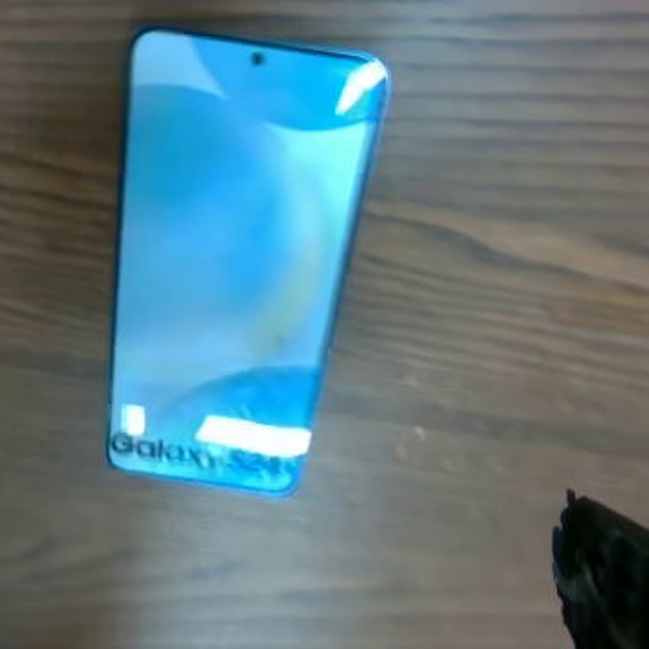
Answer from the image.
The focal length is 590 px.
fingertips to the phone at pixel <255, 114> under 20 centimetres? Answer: Yes.
